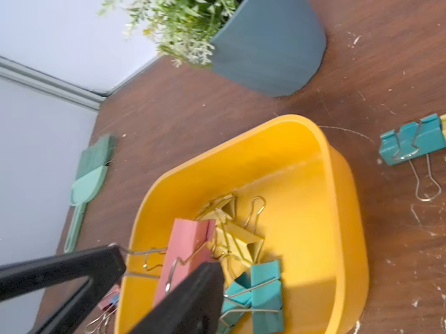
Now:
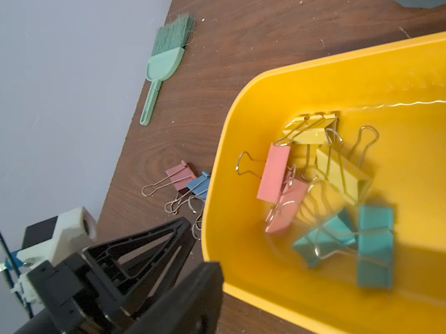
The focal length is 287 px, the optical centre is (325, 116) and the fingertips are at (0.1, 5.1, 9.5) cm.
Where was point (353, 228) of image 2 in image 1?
[247, 287]
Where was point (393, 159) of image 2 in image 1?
[275, 218]
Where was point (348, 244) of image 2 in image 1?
[248, 303]
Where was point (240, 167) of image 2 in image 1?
[149, 263]
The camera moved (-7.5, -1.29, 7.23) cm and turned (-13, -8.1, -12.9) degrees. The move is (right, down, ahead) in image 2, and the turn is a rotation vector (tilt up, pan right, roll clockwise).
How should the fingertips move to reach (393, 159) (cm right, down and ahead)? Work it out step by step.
In image 1: (275, 218)
Lens distortion: small
Without the rotation = (275, 218) rotated by (13, 8.1, 12.9) degrees = (304, 140)
Shift in x = 304 - 393 = -89 px
Pixels from centre = 304 - 325 = -21 px
Depth = (focal length × move right - pixels from centre × move ahead) / shift = (287 × (-7.5) - (-21) × 7.23) / (-89) = (-2152.5 - (-151.83)) / (-89) = -2000.67 / (-89) = 22.5 cm
Right of the camera ≈ 5.3 cm
Down from the camera ≈ 3.1 cm
From the fingertips = (right, down, depth) - fingertips = (5.3, 3.1, 22.5) - (0.1, 5.1, 9.5) = (5.2, -2.0, 13.0) cm
Between the fingers? no
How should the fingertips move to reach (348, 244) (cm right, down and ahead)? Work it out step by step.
In image 1: (248, 303)
Lens distortion: small
Without the rotation = (248, 303) rotated by (13, 8.1, 12.9) degrees = (268, 203)
Shift in x = 268 - 348 = -80 px
Pixels from centre = 268 - 325 = -57 px
Depth = (focal length × move right - pixels from centre × move ahead) / shift = (287 × (-7.5) - (-57) × 7.23) / (-80) = (-2152.5 - (-412.11)) / (-80) = -1740.39 / (-80) = 21.8 cm
Right of the camera ≈ 1.8 cm
Down from the camera ≈ 9.1 cm
From the fingertips = (right, down, depth) - fingertips = (1.8, 9.1, 21.8) - (0.1, 5.1, 9.5) = (1.7, 4.0, 12.3) cm
Between the fingers? no
